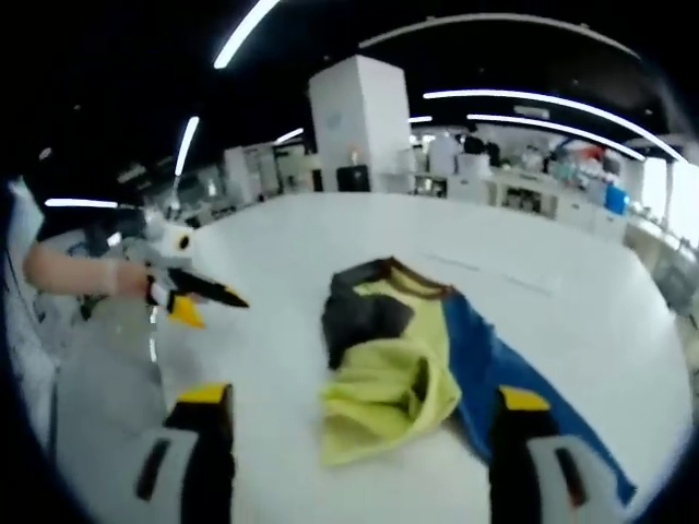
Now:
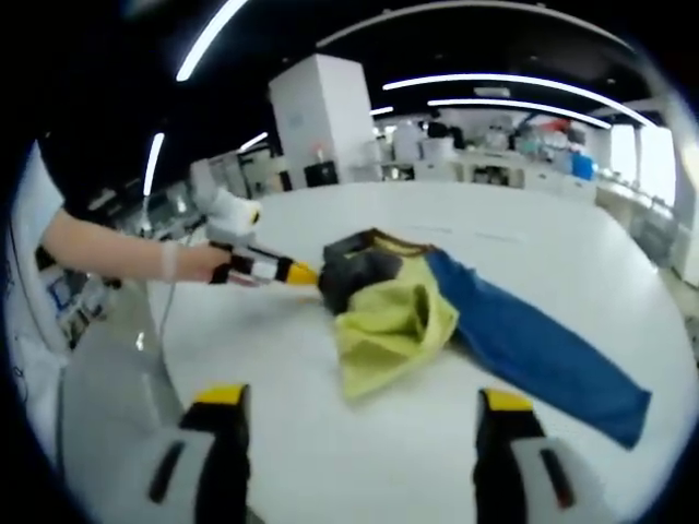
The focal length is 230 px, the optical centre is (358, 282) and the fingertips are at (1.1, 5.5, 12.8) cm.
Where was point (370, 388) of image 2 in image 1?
[352, 458]
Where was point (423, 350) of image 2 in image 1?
[413, 431]
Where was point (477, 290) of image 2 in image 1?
[492, 356]
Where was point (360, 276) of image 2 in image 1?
[362, 329]
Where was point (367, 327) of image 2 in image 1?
[356, 396]
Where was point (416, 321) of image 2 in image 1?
[411, 399]
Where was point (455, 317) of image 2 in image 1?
[457, 397]
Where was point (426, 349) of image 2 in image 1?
[417, 430]
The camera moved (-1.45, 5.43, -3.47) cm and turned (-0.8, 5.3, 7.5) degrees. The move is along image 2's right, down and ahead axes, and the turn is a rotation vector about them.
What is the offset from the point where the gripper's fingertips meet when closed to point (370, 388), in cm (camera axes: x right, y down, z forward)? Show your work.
Same point in image 1: (352, 458)
Lens distortion: too large to triangulate
Depth ~ 20.0 cm
Right of the camera ~ 1.1 cm
Down from the camera ~ 10.0 cm
From the fingertips = (right, down, depth) - fingertips = (1.1, 10.0, 20.0) - (1.1, 5.5, 12.8) = (0.0, 4.5, 7.2) cm
Would the fingertips close on that exact spot? no
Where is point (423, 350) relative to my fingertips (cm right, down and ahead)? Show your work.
Same point in image 1: (413, 431)
Lens distortion: too large to triangulate
Depth ~ 20.3 cm
Right of the camera ~ 6.0 cm
Down from the camera ~ 6.5 cm
From the fingertips = (right, down, depth) - fingertips = (6.0, 6.5, 20.3) - (1.1, 5.5, 12.8) = (4.9, 1.0, 7.5) cm
Would the fingertips close on that exact spot? no
